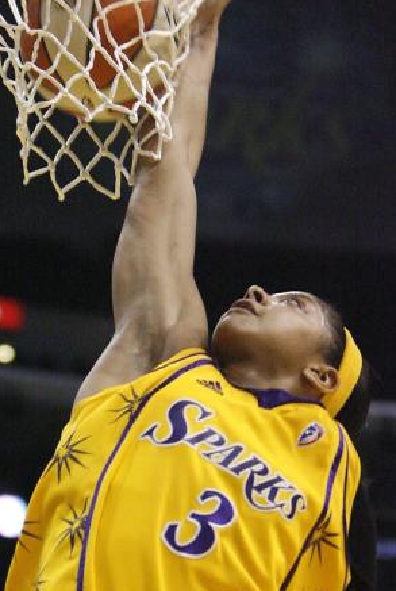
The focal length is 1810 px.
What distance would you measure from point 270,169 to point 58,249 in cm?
323

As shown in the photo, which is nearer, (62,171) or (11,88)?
(11,88)

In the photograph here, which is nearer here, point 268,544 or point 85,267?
point 268,544

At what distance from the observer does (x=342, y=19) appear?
1692cm

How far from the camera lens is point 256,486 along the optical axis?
10.4 ft

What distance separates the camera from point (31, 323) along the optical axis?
75.4 feet

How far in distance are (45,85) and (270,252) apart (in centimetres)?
1600

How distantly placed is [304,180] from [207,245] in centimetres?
127

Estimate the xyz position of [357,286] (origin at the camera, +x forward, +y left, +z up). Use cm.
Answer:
(2047, -180, 10)

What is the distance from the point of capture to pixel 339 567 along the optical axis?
10.7 ft

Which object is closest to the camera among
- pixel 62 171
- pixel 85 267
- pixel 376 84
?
pixel 62 171

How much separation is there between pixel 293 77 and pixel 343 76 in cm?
49

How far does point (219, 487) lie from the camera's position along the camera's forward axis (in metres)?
3.14

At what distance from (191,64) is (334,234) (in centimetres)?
1622

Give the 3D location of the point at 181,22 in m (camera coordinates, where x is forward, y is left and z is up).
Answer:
(4.07, 0.04, 0.60)

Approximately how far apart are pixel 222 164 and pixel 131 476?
53.5ft

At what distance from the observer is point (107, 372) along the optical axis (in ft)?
11.4

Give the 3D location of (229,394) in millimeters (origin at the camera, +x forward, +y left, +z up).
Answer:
(3337, -57, -182)

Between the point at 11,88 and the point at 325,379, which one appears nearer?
the point at 325,379

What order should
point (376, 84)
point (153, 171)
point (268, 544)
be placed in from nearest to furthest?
point (268, 544)
point (153, 171)
point (376, 84)

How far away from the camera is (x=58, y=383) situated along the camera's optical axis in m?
21.9

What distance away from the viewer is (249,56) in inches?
694

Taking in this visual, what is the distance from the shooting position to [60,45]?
4.02 m
